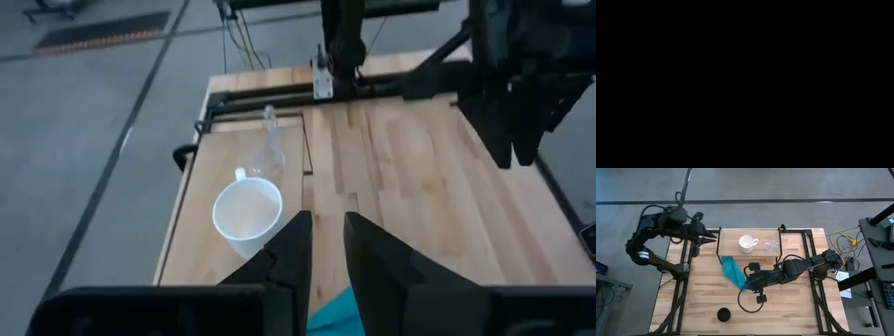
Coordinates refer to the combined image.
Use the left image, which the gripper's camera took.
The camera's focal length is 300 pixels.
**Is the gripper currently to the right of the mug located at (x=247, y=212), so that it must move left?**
Yep.

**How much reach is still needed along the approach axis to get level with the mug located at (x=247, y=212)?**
About 27.8 centimetres.

